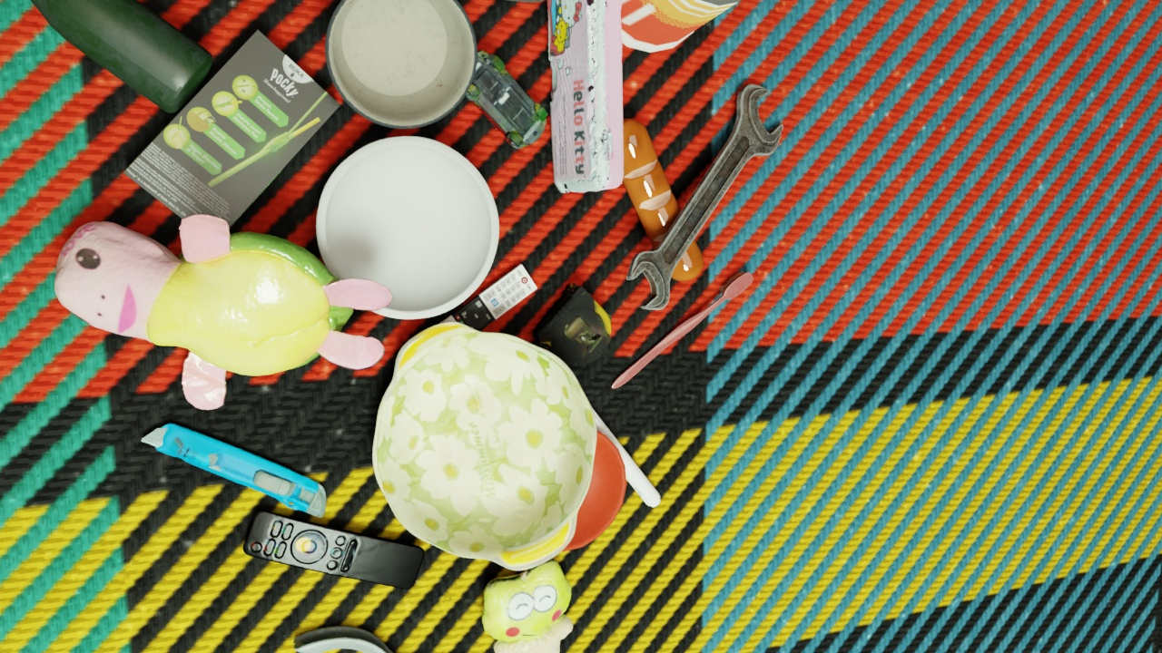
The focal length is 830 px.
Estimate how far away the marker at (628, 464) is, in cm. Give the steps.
Opposite edges: (592, 416), (659, 503)
Real span parallel to the image plane ~ 10.8 cm
Span in pixels = sqrt((659 - 592)**2 + (503 - 416)**2) = 110 px
Depth = focal length * real span / span in pixels = 830 * 10.8 / 110 = 81.5 cm
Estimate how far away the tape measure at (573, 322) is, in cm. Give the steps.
Opposite edges: (583, 287), (539, 345)
Real span parallel to the image plane ~ 6.8 cm
Span in pixels = sqrt((583 - 539)**2 + (345 - 287)**2) = 73 px
Depth = focal length * real span / span in pixels = 830 * 6.8 / 73 = 77.3 cm
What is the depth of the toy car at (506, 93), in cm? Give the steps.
Opposite edges: (475, 57), (544, 129)
Real span parallel to the image plane ~ 8.6 cm
Span in pixels = sqrt((544 - 475)**2 + (129 - 57)**2) = 100 px
Depth = focal length * real span / span in pixels = 830 * 8.6 / 100 = 71.4 cm
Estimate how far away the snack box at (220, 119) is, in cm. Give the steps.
Opposite edges: (299, 65), (168, 208)
Real span parallel to the image plane ~ 15.1 cm
Span in pixels = sqrt((299 - 168)**2 + (208 - 65)**2) = 194 px
Depth = focal length * real span / span in pixels = 830 * 15.1 / 194 = 64.6 cm
